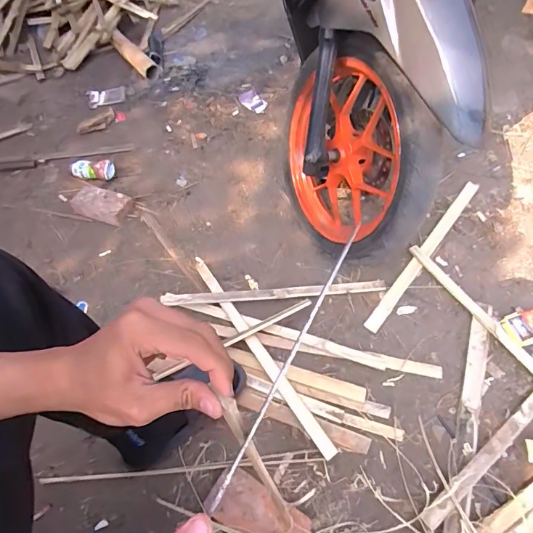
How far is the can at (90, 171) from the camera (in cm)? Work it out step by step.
Edge pixels: (70, 170), (116, 170)
Physical span ≈ 13.5 cm
Apparent span = 116 - 70 = 46 px
Focal length ≈ 410 px
Depth = focal length * physical span / apparent span = 410 * 13.5 / 46 = 120.3 cm
